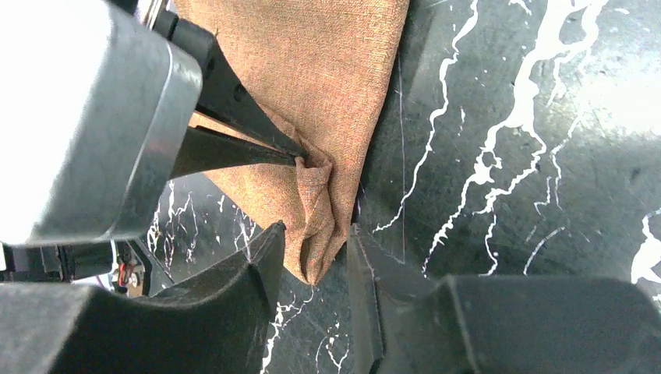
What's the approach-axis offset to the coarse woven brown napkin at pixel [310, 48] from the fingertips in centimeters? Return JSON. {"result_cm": 11.5}
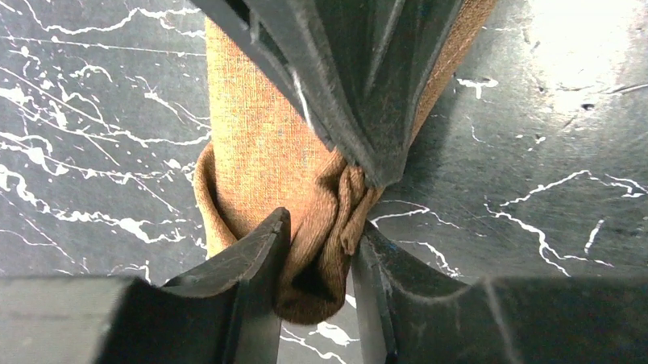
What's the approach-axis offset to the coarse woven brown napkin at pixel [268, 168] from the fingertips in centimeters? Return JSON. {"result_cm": 3.5}
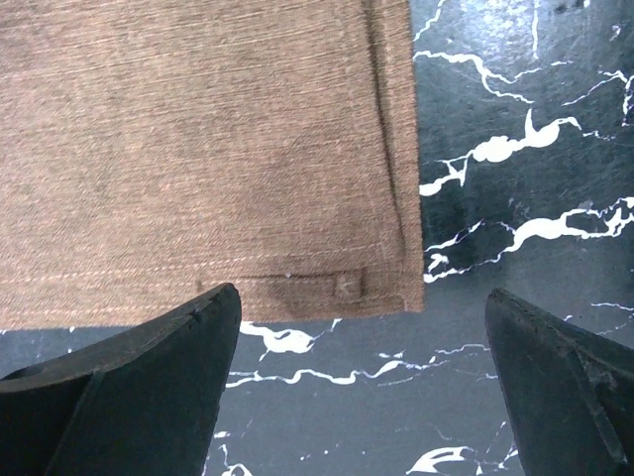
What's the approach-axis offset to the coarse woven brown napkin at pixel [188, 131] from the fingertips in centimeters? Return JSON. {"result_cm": 4.3}
